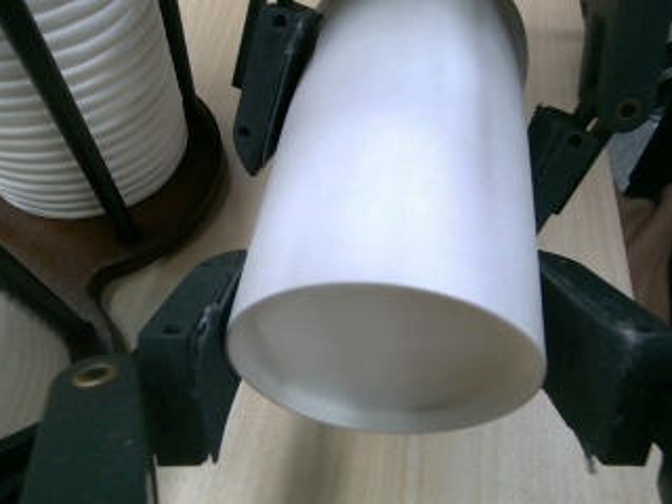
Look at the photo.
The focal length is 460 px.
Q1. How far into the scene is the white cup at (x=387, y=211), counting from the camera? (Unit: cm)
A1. 6.3

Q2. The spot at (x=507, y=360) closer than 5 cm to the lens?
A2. Nope

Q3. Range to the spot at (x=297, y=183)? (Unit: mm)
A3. 74

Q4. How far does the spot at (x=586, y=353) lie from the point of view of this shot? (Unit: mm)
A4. 70

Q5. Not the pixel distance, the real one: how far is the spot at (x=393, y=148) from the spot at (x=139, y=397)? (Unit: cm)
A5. 5.1

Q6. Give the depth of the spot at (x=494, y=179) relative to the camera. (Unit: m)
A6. 0.074

